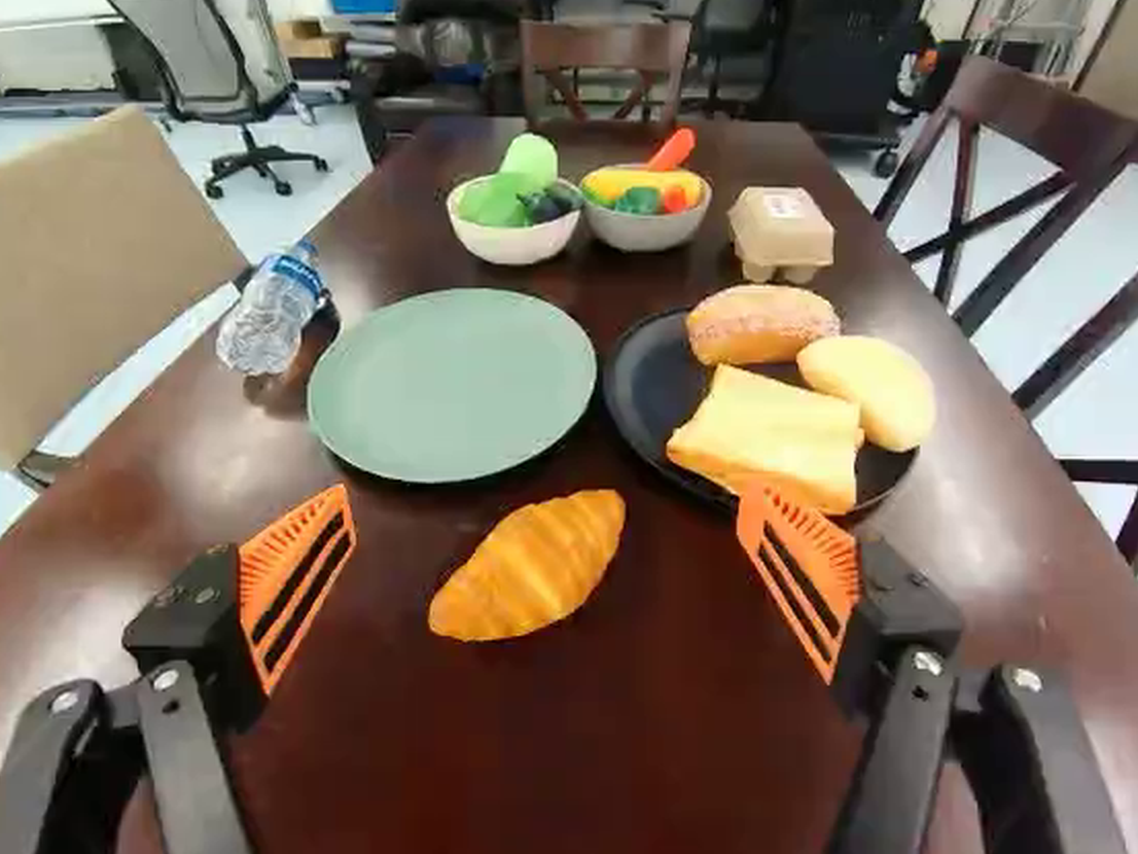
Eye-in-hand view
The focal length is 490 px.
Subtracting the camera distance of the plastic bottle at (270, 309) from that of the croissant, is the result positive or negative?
negative
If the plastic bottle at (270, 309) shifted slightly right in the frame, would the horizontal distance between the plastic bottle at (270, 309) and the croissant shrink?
yes
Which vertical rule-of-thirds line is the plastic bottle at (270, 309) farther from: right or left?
right
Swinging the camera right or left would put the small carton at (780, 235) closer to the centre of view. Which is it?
right
